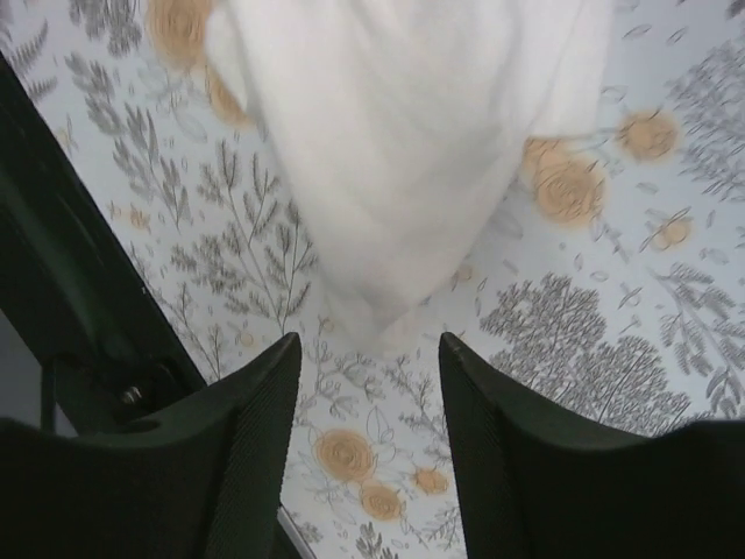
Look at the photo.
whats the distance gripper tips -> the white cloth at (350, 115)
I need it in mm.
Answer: The distance from the fingertips to the white cloth is 87 millimetres.
